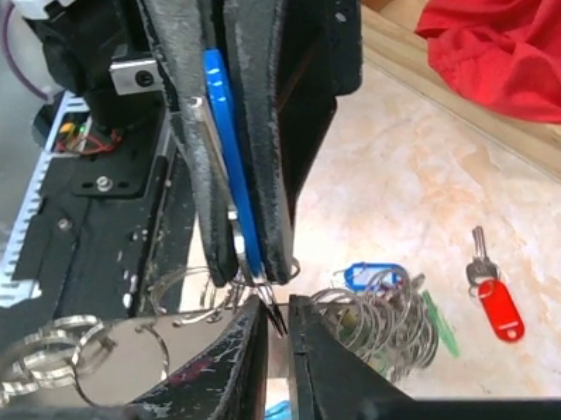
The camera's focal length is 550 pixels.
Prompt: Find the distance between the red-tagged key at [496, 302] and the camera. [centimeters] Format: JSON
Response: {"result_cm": 39.9}

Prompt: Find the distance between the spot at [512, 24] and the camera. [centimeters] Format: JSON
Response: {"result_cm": 45.0}

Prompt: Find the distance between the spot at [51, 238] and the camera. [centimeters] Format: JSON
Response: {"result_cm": 48.9}

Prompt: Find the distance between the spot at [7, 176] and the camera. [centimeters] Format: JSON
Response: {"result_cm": 54.0}

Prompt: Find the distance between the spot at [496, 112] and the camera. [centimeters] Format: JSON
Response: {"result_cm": 43.1}

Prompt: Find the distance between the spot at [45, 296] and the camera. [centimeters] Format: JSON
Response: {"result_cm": 45.9}

